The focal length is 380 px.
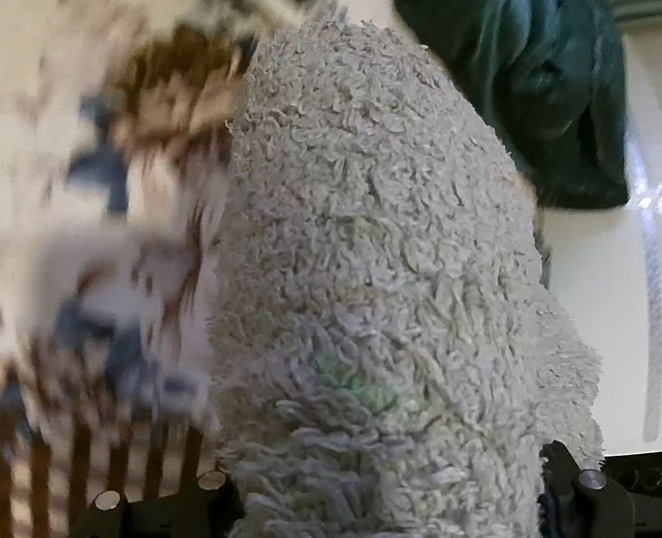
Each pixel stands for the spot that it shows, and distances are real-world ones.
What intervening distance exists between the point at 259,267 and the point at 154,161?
219mm

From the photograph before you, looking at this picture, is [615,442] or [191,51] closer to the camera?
[191,51]

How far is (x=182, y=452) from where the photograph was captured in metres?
0.230

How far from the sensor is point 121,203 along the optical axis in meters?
0.237

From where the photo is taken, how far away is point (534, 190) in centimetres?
91.9

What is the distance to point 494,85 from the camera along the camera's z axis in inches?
24.05

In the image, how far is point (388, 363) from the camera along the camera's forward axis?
0.231 feet

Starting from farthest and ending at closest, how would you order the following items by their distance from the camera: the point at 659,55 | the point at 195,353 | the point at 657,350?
the point at 659,55
the point at 657,350
the point at 195,353

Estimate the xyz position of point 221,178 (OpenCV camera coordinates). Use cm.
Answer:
(-9.1, -7.4, 29.7)

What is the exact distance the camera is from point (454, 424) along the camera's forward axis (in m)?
0.066

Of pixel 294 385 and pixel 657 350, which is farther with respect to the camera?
pixel 657 350

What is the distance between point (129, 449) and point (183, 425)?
0.147 ft

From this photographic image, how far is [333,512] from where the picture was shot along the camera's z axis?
62mm

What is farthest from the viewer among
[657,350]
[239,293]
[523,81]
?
[657,350]

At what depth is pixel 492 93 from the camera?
0.621 meters

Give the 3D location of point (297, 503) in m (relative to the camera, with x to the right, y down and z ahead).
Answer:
(-0.009, 0.046, 0.065)

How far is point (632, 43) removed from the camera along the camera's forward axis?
0.986 metres

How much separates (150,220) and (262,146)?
0.191 meters

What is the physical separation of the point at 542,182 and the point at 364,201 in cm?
97.8

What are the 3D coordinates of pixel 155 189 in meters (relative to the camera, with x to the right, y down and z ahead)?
(-0.131, -0.059, 0.256)

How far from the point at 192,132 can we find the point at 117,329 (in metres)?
0.158

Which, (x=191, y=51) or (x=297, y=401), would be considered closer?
(x=297, y=401)

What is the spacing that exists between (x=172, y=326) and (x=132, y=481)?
111 mm
